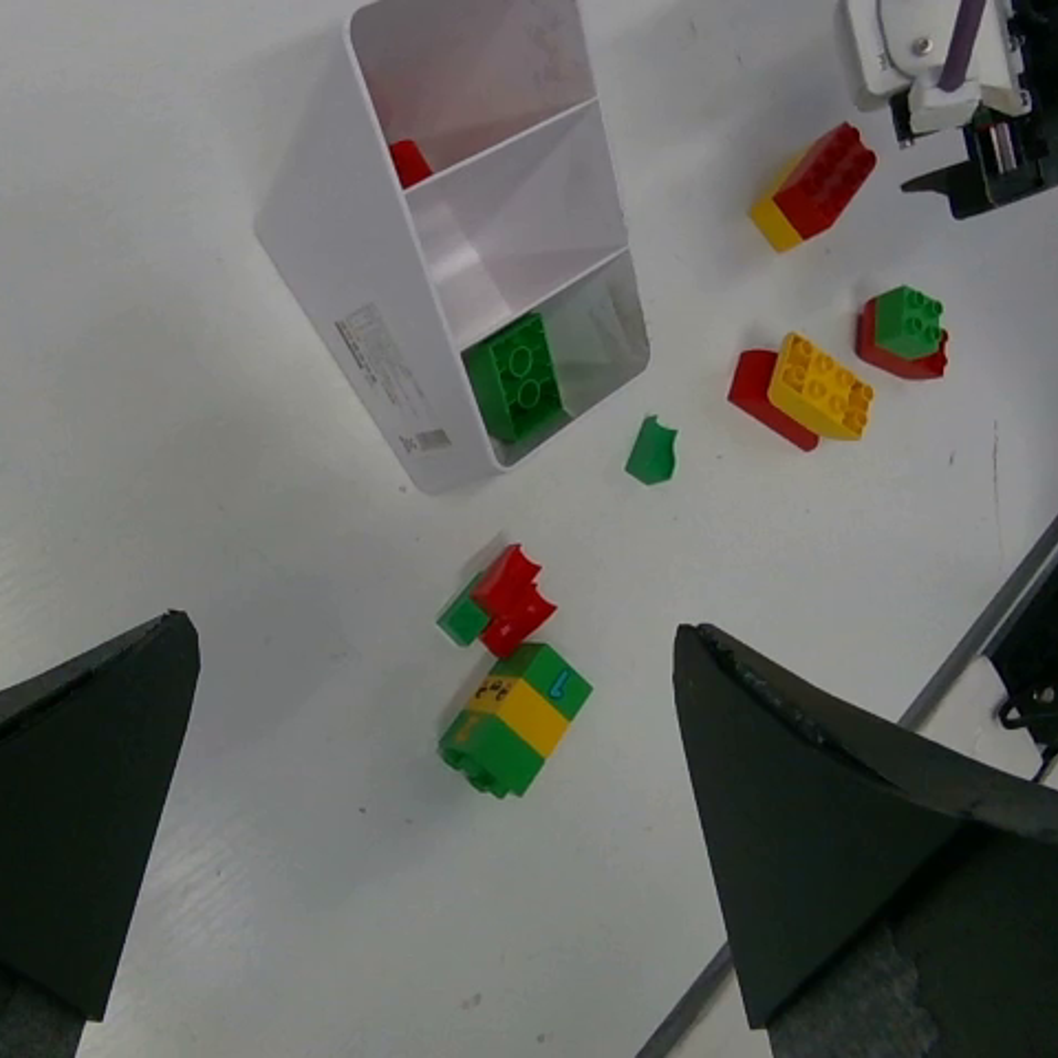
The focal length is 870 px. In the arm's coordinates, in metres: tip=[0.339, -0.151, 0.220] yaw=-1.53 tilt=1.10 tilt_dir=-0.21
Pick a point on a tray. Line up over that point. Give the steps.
Tray: at (342, 283)
Where the gripper would land: (226, 655)
Offset right in the image ≈ 0.027 m
Offset up in the image ≈ 0.139 m
Image right, in the arm's axes = (cos(yaw), sin(yaw)) = (cos(-1.53), sin(-1.53)) = (0.041, -0.999)
Image up, in the arm's axes = (-sin(yaw), cos(yaw)) = (0.999, 0.041)
Move = offset right × image right + offset up × image up = 0.027 × (0.041, -0.999) + 0.139 × (0.999, 0.041) = (0.140, -0.021) m
New position = tip + move = (0.339, -0.151) + (0.140, -0.021) = (0.479, -0.172) m
Length of the move = √(0.140² + (-0.021)²) = 0.142 m
Lined up before the move (within 0.02 m)? 0.142 ≥ 0.02, so no
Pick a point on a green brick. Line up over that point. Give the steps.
Green brick: at (516, 378)
Where the gripper would land: (226, 655)
Offset right in the image ≈ 0.111 m
Offset up in the image ≈ 0.121 m
Image right, in the arm's axes = (cos(yaw), sin(yaw)) = (cos(-1.53), sin(-1.53)) = (0.041, -0.999)
Image up, in the arm's axes = (-sin(yaw), cos(yaw)) = (0.999, 0.041)
Move = offset right × image right + offset up × image up = 0.111 × (0.041, -0.999) + 0.121 × (0.999, 0.041) = (0.125, -0.106) m
New position = tip + move = (0.339, -0.151) + (0.125, -0.106) = (0.464, -0.257) m
Length of the move = √(0.125² + (-0.106)²) = 0.164 m
Lined up before the move (within 0.02 m)? 0.164 ≥ 0.02, so no
